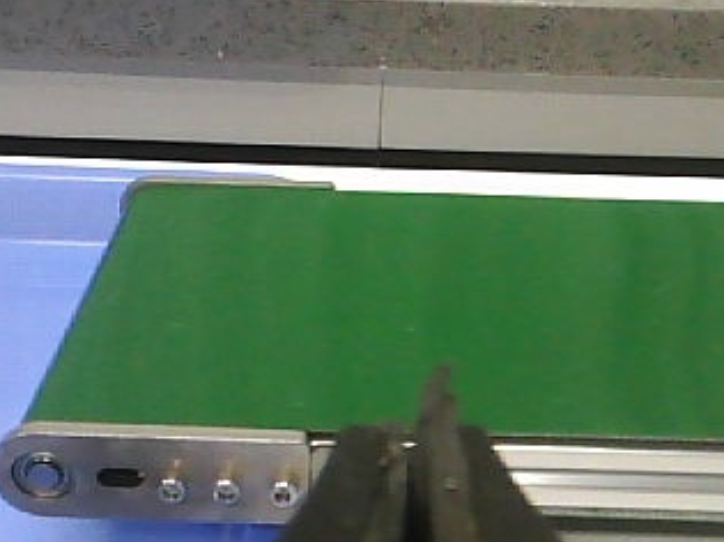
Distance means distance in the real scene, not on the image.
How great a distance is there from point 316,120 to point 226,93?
5.0 centimetres

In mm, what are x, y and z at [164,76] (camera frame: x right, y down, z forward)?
(-105, -104, 606)

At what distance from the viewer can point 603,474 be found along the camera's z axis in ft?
0.998

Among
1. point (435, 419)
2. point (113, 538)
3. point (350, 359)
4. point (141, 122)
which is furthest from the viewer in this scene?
point (141, 122)

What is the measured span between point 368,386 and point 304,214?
111 millimetres

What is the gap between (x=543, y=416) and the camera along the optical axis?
31.2 centimetres

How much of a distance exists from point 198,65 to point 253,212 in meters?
0.207

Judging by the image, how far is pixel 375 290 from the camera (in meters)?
0.371

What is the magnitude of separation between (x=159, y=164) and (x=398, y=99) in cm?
13.5

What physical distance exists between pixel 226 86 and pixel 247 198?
7.78 inches

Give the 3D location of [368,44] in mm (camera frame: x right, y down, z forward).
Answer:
(4, -118, 585)

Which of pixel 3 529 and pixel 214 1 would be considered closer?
pixel 3 529

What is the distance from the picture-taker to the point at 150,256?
38.7 cm

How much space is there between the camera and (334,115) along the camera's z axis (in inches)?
24.34

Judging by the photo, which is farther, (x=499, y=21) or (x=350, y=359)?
(x=499, y=21)

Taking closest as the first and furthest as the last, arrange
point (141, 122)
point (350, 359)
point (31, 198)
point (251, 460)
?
point (251, 460), point (350, 359), point (31, 198), point (141, 122)

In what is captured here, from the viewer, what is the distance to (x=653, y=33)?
22.75 inches

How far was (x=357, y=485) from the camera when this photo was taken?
0.103m

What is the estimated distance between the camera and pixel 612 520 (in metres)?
0.324

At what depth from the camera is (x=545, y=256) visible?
394mm

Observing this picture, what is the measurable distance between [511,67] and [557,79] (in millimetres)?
27

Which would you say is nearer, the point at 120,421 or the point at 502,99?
the point at 120,421

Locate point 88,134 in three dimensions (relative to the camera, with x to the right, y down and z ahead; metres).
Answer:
(-0.150, -0.075, 0.627)
